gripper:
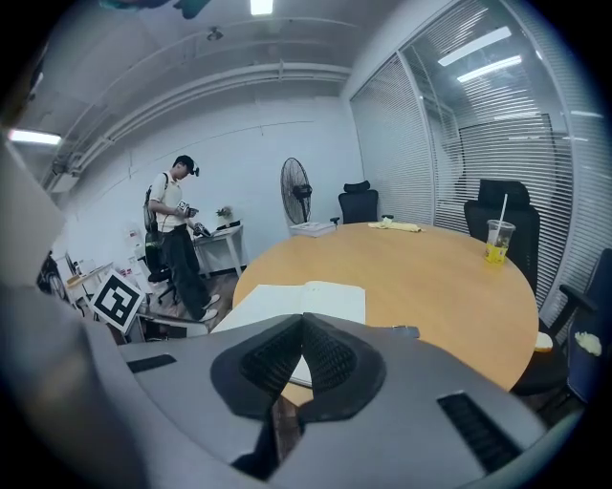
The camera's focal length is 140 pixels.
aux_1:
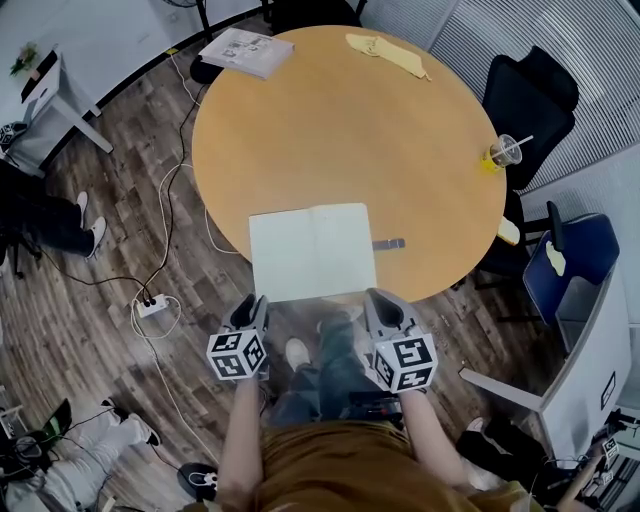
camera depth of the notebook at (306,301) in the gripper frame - 0.29m
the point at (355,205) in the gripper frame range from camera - 1.74m
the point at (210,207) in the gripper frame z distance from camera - 1.86m
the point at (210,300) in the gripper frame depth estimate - 1.48m
